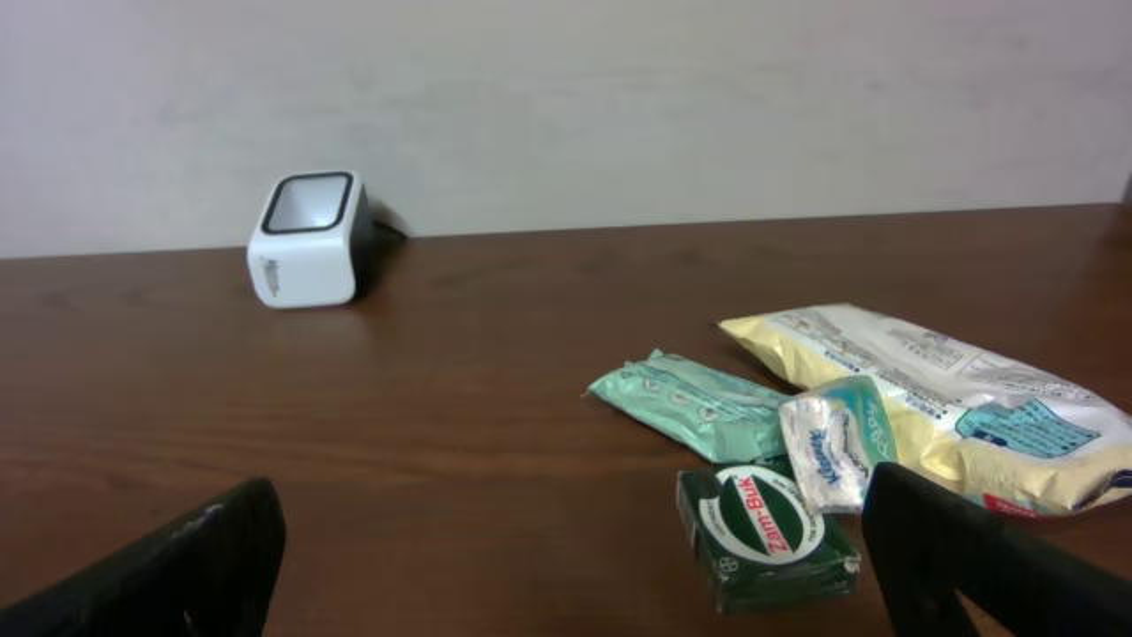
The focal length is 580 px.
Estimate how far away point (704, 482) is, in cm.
28.3
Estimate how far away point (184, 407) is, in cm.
39.7
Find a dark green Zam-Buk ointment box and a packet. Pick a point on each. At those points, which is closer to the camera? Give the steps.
Dark green Zam-Buk ointment box: pixel (775, 556), depth ≈ 24.5 cm
Packet: pixel (701, 406), depth ≈ 31.9 cm
Comparison: 24.5 < 31.9
Closer to the camera: dark green Zam-Buk ointment box
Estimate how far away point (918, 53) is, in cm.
51.9
